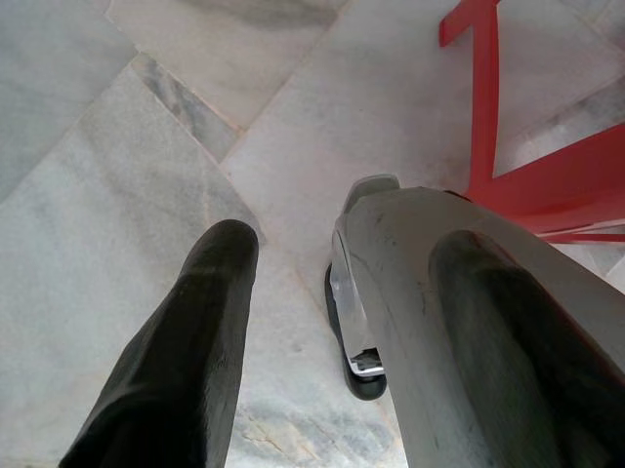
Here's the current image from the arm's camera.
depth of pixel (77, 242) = 59 cm.
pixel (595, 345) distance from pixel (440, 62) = 60 cm.
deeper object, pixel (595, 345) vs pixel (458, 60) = Pixel (458, 60).
